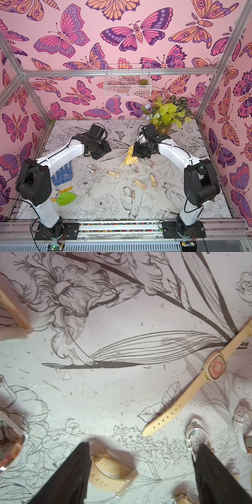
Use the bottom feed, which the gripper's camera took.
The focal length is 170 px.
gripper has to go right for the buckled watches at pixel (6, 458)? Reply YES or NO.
NO
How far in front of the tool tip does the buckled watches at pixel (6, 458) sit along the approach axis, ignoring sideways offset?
2.7 cm
